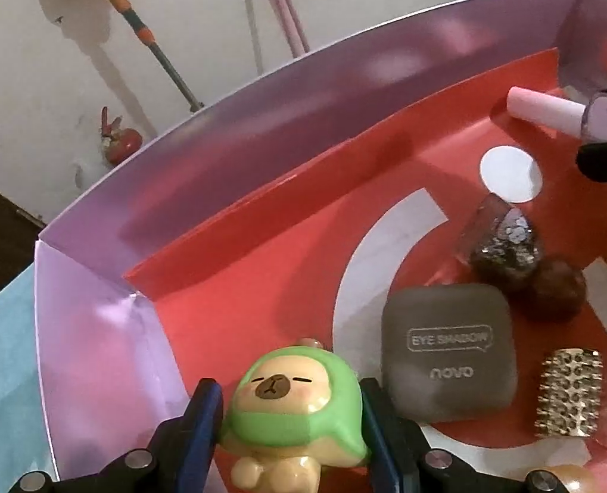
Which one is less deep in the scene, the surface at column 280, row 14 or the surface at column 430, row 367?
=> the surface at column 430, row 367
In this image, is the surface at column 389, row 115 over 70 millimetres away from the camera? Reply YES or NO.
=> YES
distance from camera to the surface at column 436, row 476? A rough figure will do. Say it as you would aloud.
=> sixty-four millimetres
From the viewpoint of this shot, is the surface at column 123, row 66 under 1300 millimetres away? Reply YES or NO.
=> YES
Work out which of the surface at column 220, row 84 and the surface at column 491, row 33 is closer to the camera.
=> the surface at column 491, row 33
